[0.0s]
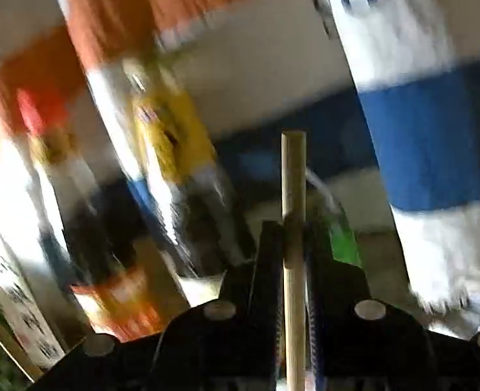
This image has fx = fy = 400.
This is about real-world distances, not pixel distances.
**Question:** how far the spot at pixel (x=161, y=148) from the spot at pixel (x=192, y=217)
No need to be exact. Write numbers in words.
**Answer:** Forty-six millimetres

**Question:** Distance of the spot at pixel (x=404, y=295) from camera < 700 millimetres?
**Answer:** Yes

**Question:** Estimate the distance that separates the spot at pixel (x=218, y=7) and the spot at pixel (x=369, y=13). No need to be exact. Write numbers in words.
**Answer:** One hundred twenty-three millimetres

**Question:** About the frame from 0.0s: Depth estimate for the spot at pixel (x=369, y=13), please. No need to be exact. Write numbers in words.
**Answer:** One hundred forty-seven millimetres

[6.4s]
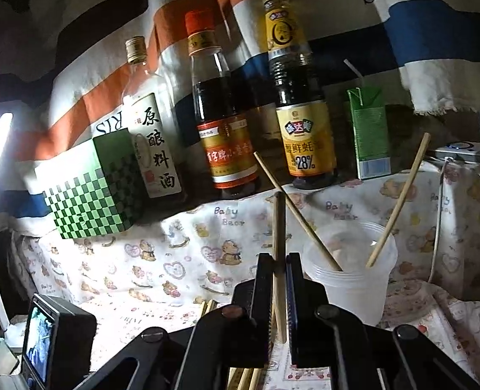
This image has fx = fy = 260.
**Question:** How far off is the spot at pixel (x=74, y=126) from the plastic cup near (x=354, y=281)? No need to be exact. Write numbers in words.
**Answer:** Four hundred eighty-nine millimetres

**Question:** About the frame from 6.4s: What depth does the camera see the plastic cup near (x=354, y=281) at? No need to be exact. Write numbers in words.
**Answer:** One hundred ninety-eight millimetres

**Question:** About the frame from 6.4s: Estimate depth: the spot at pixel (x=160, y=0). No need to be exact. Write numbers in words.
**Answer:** Two hundred seventy-nine millimetres

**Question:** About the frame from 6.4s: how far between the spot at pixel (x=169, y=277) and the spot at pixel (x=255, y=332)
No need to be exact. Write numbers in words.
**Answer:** Three hundred twenty-seven millimetres

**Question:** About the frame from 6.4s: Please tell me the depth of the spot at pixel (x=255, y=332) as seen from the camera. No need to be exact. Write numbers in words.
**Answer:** Seventy-three millimetres

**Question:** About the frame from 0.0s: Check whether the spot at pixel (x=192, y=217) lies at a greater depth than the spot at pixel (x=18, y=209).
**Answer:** No

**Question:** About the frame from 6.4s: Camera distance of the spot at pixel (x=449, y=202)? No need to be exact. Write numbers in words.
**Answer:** Two hundred twenty-nine millimetres

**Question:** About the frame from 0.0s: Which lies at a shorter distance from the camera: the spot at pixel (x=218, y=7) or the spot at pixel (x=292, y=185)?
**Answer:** The spot at pixel (x=292, y=185)

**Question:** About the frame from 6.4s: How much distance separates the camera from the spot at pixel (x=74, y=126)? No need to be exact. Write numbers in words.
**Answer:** Three hundred ninety-one millimetres

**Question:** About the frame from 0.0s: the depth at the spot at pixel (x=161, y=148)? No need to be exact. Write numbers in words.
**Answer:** Two hundred thirty-six millimetres

